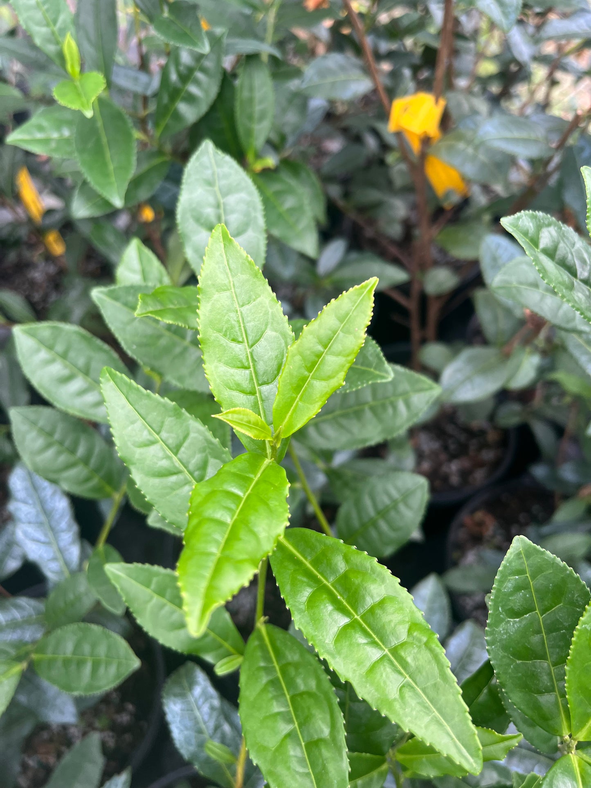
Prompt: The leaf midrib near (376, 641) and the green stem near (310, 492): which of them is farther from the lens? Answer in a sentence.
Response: The green stem is the more distant one.

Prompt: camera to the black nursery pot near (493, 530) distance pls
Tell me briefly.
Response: Looks like 0.507 meters.

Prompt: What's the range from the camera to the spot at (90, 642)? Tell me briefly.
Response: 0.285 meters, roughly.

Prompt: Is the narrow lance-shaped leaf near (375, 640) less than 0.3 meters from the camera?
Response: Yes

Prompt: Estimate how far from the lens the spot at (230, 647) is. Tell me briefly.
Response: Approximately 0.260 meters.

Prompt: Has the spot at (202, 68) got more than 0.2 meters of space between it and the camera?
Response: Yes

